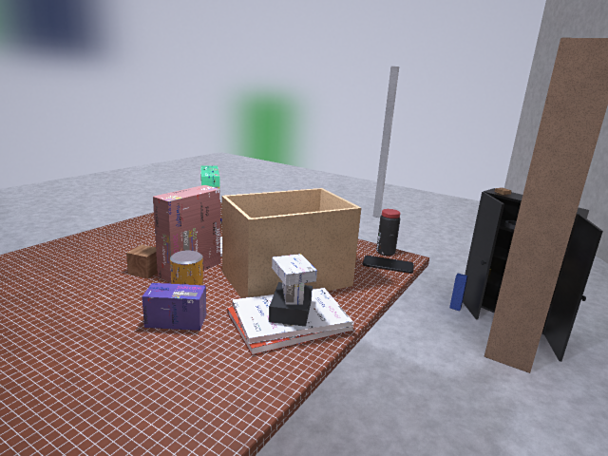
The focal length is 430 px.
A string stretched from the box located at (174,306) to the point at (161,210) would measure 0.273 m.
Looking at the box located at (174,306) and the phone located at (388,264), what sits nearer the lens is the box.
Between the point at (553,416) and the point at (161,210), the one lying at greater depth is the point at (553,416).
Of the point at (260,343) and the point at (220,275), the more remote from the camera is the point at (220,275).
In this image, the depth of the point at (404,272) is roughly 1.250 m.
